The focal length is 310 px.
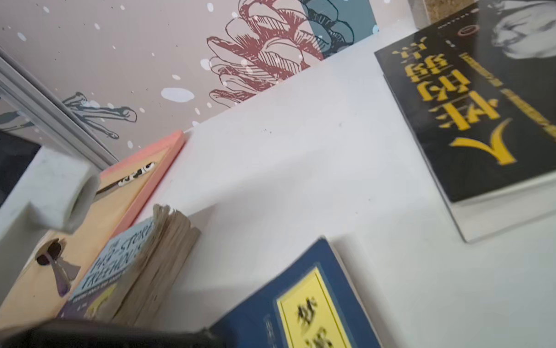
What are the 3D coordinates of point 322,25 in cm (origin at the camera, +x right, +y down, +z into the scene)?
(6.3, -18.2, 43.6)

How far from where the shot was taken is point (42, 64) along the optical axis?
24.42 inches

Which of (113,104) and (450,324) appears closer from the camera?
(450,324)

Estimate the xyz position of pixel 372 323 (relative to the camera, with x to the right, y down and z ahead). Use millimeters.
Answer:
(38, 56, 113)

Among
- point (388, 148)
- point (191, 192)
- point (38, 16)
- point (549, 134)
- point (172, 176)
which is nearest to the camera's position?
point (549, 134)

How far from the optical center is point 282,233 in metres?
0.194

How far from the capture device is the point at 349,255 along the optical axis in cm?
14.7

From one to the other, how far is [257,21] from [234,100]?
12.9 centimetres

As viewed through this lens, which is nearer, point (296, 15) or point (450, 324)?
point (450, 324)

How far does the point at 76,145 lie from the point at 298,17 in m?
0.525

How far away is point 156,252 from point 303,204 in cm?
10.9

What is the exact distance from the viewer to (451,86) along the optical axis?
181 millimetres

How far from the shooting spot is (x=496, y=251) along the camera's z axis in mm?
105

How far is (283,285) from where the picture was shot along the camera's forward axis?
14.7cm

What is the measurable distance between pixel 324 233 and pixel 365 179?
1.64 inches

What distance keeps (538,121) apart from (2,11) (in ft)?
2.419

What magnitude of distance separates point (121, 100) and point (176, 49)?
0.168m

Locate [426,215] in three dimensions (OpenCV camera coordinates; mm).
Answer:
(71, 19, 137)

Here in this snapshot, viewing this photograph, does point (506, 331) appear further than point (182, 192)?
No

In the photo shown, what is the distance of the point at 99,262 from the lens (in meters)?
0.263

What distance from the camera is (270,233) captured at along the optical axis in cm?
20.2

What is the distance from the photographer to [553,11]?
187 millimetres

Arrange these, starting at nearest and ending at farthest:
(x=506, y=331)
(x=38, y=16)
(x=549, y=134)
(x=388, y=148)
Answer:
(x=506, y=331), (x=549, y=134), (x=388, y=148), (x=38, y=16)
